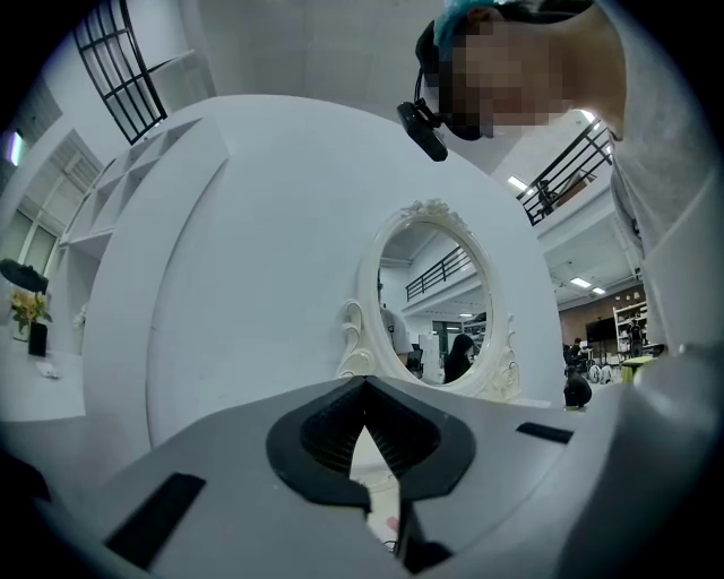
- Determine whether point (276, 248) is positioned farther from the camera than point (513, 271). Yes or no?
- No
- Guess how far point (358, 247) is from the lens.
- Approx. 53.5 cm
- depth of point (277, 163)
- Approx. 61.9 cm
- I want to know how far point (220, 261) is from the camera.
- Approx. 46.0 cm
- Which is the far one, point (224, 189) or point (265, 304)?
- Point (224, 189)
